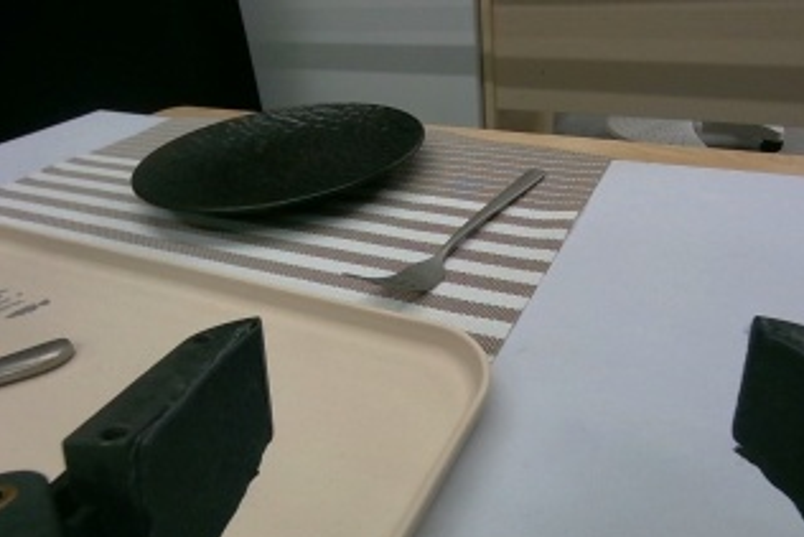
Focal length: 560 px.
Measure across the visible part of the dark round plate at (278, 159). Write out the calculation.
Real span ≈ 20.0 cm
Edges: (133, 187), (420, 130)
Apparent span = √((420 − 133)² + (187 − 130)²) = 293 px
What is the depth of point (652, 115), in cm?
136.4
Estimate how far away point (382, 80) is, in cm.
154.8
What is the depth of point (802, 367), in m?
0.082
